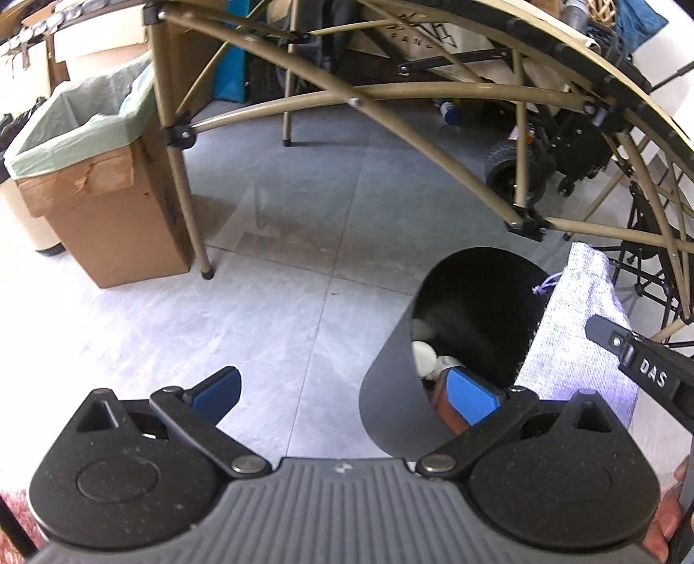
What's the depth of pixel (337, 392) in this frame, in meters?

Approx. 0.49 meters

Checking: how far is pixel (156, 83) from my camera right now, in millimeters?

Approx. 232 millimeters

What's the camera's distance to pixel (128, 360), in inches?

Approx. 18 inches

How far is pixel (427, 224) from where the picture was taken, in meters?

Approx. 0.69 meters

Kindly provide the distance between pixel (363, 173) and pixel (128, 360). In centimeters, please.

Approx. 65 centimeters

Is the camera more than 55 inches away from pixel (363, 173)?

No

